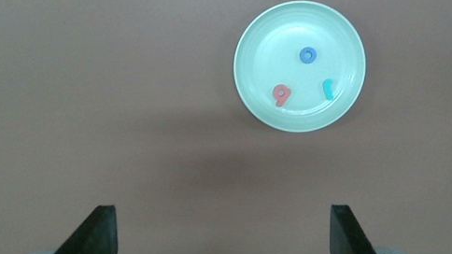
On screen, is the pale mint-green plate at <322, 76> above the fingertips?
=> Yes.
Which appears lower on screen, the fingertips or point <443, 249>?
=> In the picture, point <443, 249> appears lower than the fingertips.
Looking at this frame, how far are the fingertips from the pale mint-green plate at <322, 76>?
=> 42.3cm away.
